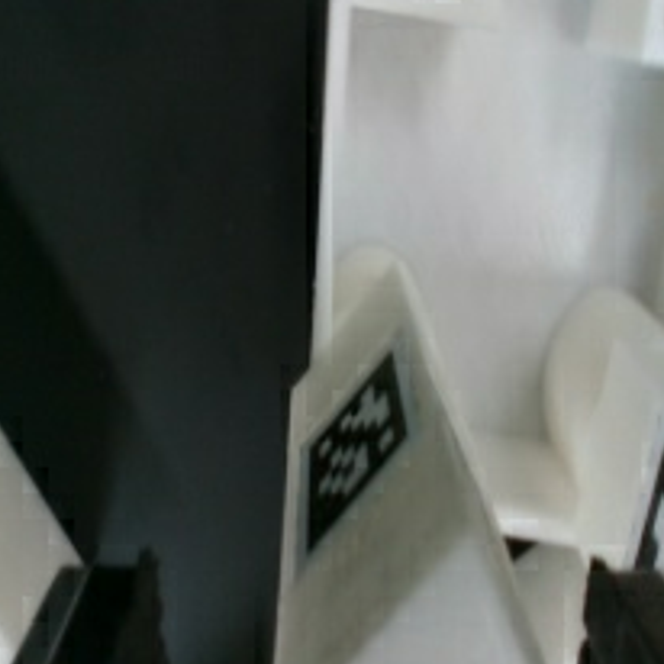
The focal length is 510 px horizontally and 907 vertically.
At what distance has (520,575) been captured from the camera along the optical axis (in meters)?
0.162

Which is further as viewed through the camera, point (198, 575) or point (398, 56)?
point (198, 575)

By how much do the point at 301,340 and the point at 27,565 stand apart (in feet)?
0.279

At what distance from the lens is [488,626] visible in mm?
61

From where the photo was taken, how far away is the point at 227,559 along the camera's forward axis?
0.163 metres

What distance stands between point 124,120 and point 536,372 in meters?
0.123

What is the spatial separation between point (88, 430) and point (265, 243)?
0.062 m

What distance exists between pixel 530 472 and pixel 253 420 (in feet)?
0.264

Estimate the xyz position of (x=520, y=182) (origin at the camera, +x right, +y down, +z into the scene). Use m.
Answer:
(0.052, -0.023, 0.140)

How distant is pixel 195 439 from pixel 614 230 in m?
0.126

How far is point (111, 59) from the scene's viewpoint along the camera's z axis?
0.433 feet

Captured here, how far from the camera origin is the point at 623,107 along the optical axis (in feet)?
0.449

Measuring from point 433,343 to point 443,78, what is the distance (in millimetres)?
42

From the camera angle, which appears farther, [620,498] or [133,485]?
[133,485]

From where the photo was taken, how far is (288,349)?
0.149 m

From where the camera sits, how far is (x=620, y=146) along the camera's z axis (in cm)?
13.9

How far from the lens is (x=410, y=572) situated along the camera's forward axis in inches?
2.45

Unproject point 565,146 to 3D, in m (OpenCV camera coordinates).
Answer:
(0.064, -0.028, 0.138)

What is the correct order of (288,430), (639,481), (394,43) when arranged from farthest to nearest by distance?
(288,430) > (394,43) > (639,481)

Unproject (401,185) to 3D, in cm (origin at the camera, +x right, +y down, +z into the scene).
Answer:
(1.9, -2.3, 13.9)

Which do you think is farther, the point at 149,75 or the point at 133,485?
the point at 133,485

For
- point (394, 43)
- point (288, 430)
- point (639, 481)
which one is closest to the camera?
point (639, 481)

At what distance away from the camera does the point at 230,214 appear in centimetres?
14.1
